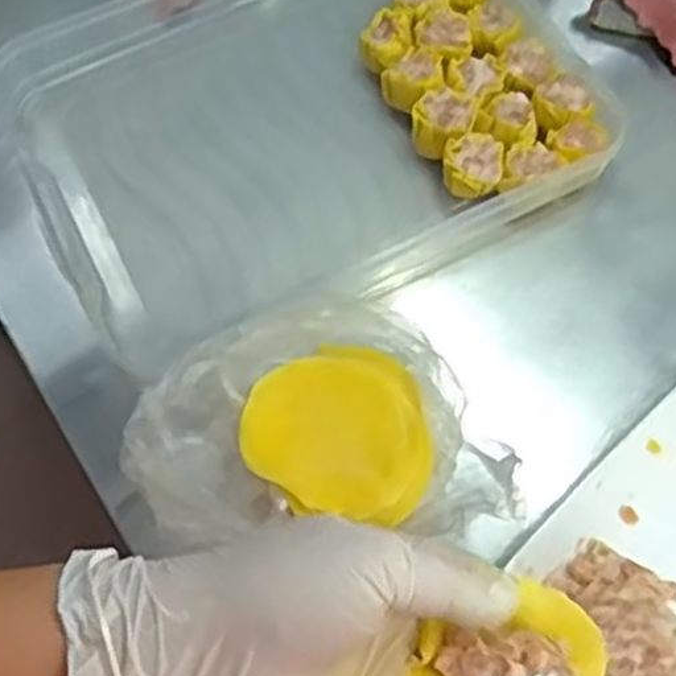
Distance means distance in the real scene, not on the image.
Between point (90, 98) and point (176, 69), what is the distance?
0.056 metres

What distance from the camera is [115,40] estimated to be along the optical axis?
0.561 meters

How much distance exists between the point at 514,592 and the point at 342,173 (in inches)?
11.57

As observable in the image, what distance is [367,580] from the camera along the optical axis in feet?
0.945

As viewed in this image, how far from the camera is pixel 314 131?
21.81 inches

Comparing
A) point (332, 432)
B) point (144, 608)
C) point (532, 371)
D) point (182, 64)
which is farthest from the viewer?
point (182, 64)

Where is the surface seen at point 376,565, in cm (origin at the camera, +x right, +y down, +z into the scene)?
(1.2, 7.0, 29.0)

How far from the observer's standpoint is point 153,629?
0.278m

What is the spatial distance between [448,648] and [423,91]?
1.049 feet

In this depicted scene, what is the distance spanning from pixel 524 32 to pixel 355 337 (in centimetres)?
23.6

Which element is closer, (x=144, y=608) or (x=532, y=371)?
(x=144, y=608)

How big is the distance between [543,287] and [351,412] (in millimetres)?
155

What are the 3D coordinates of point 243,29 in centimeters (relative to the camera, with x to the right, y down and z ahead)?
(-6.0, -19.5, 57.6)

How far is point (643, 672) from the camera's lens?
0.394m

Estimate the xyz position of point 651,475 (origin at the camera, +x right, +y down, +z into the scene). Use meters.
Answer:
(0.155, 0.068, 0.470)

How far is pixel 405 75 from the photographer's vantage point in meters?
0.533

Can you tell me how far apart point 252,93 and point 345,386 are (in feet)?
0.718

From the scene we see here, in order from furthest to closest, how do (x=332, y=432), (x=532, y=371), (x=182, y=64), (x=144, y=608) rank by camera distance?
(x=182, y=64) > (x=532, y=371) > (x=332, y=432) > (x=144, y=608)

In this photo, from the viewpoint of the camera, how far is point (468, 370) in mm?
503

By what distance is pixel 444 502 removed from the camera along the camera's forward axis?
43.4cm

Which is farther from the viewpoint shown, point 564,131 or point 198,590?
point 564,131

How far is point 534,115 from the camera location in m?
0.530

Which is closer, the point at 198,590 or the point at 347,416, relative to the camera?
the point at 198,590
